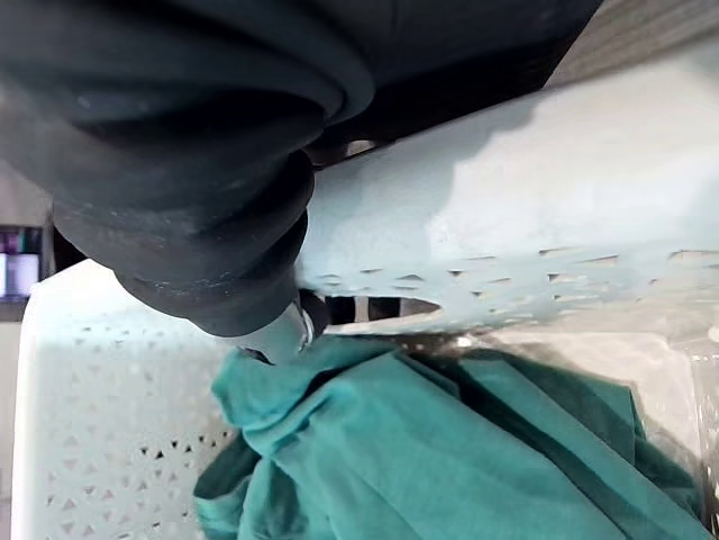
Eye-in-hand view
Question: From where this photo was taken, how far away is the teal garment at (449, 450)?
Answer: ~14 cm

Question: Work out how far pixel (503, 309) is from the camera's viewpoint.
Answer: ~14 cm

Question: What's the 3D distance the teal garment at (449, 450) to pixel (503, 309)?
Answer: ~6 cm

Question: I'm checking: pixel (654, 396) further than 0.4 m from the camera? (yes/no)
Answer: No

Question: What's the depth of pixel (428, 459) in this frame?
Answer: ~14 cm

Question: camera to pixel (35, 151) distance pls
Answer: ~4 cm

